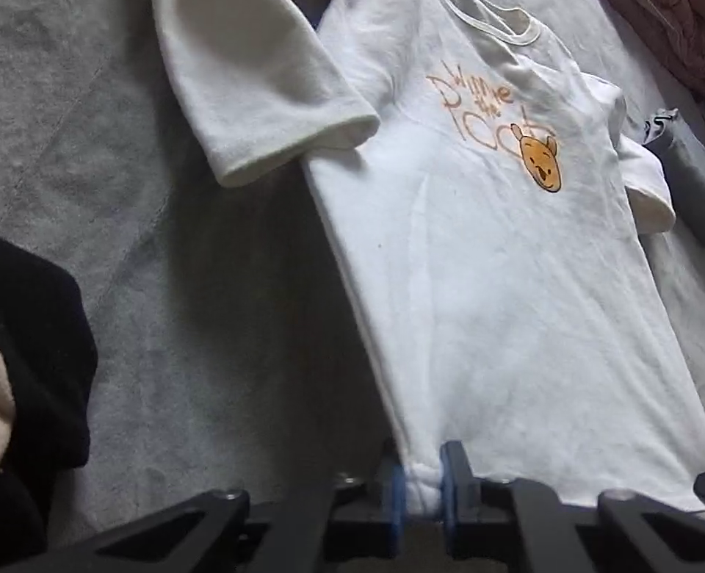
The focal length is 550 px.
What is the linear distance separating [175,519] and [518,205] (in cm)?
30.0

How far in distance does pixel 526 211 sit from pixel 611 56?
553 millimetres

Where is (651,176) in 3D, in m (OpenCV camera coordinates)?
(0.313, -0.122, 0.512)

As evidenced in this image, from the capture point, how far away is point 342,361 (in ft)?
0.79

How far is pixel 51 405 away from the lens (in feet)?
0.45

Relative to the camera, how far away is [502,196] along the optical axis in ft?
1.07

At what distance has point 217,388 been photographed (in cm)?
20.1

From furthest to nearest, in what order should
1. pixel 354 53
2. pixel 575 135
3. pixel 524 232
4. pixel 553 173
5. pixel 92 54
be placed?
1. pixel 575 135
2. pixel 553 173
3. pixel 524 232
4. pixel 354 53
5. pixel 92 54

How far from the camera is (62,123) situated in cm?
19.4

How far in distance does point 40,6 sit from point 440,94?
24.6 cm

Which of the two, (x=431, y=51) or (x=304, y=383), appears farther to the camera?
(x=431, y=51)

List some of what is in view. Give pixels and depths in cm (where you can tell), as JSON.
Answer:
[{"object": "bed", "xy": [23, 122], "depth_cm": 18.4}, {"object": "white T-shirt", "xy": [501, 263]}]

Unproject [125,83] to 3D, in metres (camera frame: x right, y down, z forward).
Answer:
(-0.102, -0.090, 0.218)

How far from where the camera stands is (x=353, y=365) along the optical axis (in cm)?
24.3

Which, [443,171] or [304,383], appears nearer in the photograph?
[304,383]

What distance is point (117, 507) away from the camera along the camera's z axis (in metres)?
0.16

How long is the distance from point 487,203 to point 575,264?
0.08 metres

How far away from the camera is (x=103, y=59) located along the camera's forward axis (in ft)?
0.70
